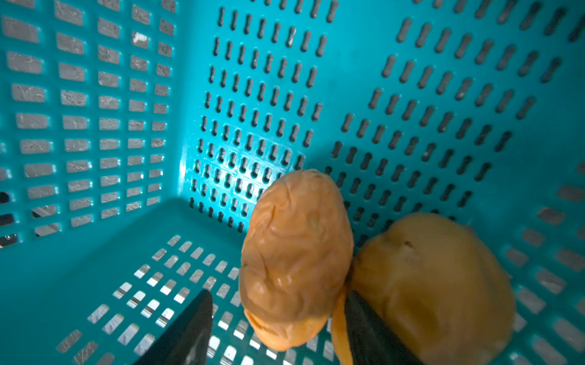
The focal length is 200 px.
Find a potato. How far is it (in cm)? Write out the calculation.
Position in the image: (297, 250)
Endpoints: (243, 245), (346, 274)
Size in the image = √((346 - 243)² + (274 - 245)²) = 107 px
Physical size ≈ 5.1 cm
Depth = focal length · physical size / size in the image = 200 · 5.1 / 107 = 9.5 cm
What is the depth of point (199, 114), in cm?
14.0
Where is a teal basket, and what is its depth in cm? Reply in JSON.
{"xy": [165, 103], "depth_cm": 12.9}
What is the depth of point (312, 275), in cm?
9.0
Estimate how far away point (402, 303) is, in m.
0.083
